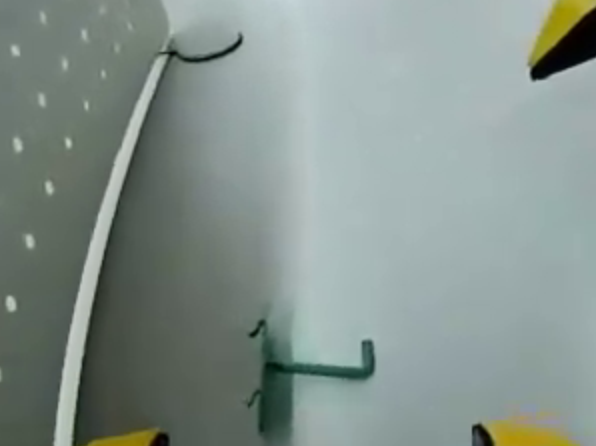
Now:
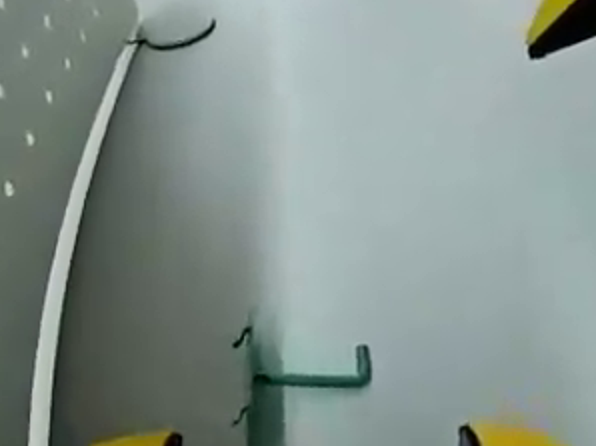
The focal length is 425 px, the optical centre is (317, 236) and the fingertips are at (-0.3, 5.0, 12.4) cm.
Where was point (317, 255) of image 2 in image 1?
[330, 256]
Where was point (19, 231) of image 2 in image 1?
[57, 226]
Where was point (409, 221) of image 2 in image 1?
[418, 228]
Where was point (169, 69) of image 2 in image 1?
[197, 81]
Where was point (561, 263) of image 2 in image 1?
[563, 272]
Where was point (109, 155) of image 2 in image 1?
[140, 163]
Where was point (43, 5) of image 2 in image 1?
[80, 19]
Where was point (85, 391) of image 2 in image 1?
[112, 379]
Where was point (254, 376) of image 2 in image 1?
[266, 363]
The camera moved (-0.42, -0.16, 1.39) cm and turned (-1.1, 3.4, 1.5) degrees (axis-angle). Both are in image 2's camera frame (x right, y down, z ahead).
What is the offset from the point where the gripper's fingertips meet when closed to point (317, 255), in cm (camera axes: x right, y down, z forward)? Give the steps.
Same point in image 1: (330, 256)
Lens distortion: too large to triangulate
Estimated depth ≈ 16.5 cm
Right of the camera = (x - centre x) * depth / focal length = (317 - 317) * 16.5 / 425 = 0.0 cm
Down from the camera = (y - centre y) * depth / focal length = (255 - 236) * 16.5 / 425 = 0.7 cm
Offset = (right, down, depth) - fingertips = (0.0, 0.7, 16.5) - (-0.3, 5.0, 12.4) = (0.3, -4.3, 4.1) cm
Is that point where the fingertips would close? no
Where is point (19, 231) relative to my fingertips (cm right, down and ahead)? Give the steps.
Same point in image 1: (57, 226)
Lens distortion: too large to triangulate
Estimated depth ≈ 13.1 cm
Right of the camera ≈ -11.2 cm
Down from the camera ≈ -0.2 cm
Offset = (right, down, depth) - fingertips = (-11.2, -0.2, 13.1) - (-0.3, 5.0, 12.4) = (-10.9, -5.2, 0.7) cm
Is that point where the fingertips would close? no
